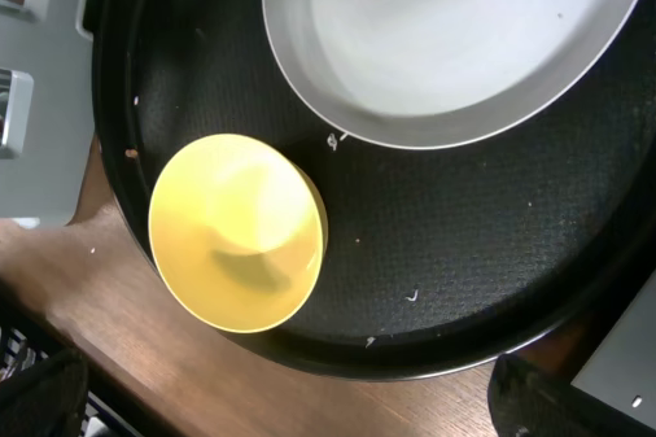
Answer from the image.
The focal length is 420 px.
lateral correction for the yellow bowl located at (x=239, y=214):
3.4 centimetres left
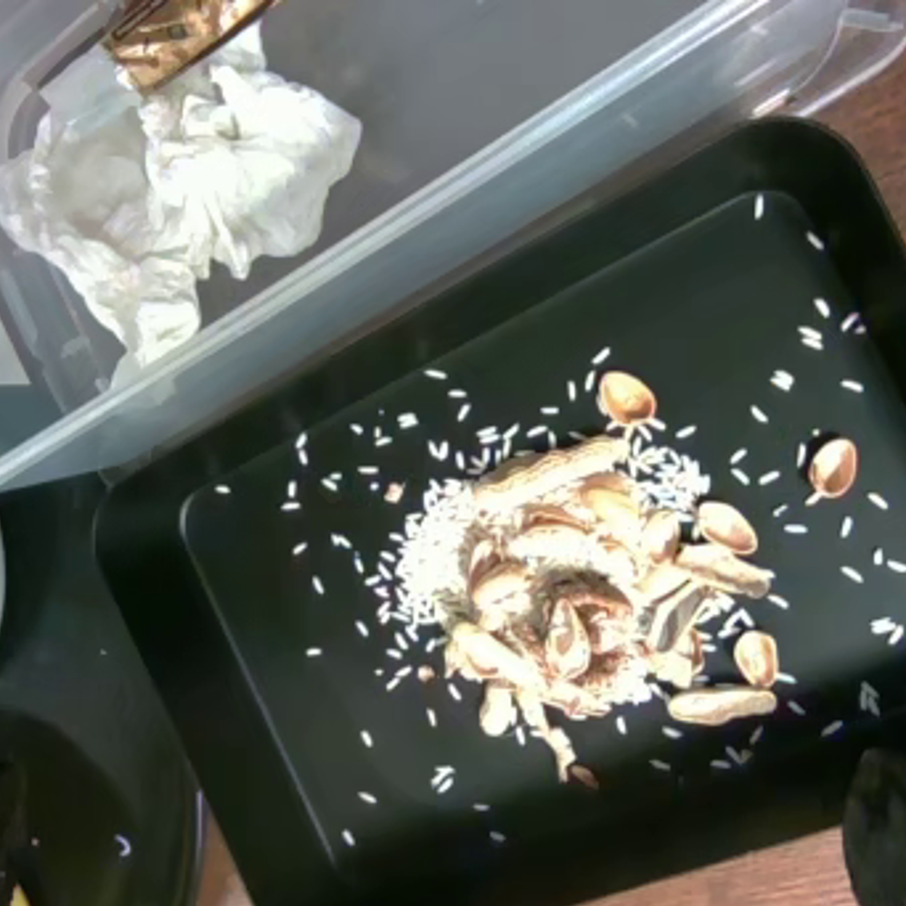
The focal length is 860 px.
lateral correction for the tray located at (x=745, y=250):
9.9 centimetres right
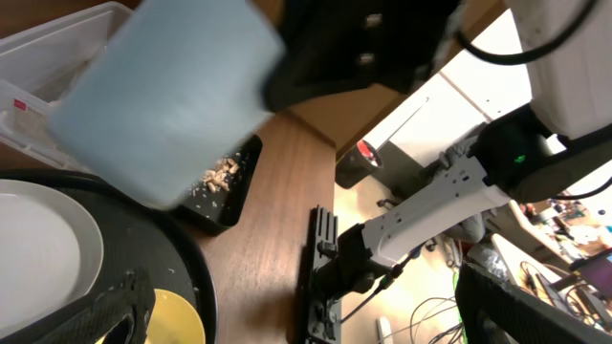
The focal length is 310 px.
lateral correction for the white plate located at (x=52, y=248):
29.8 centimetres left
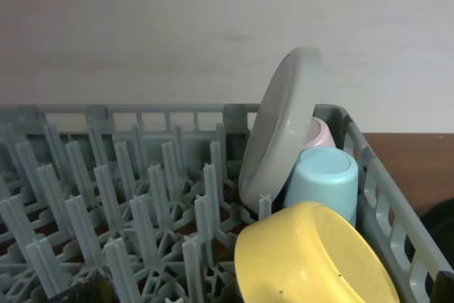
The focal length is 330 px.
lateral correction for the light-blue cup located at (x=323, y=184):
4.1 centimetres right
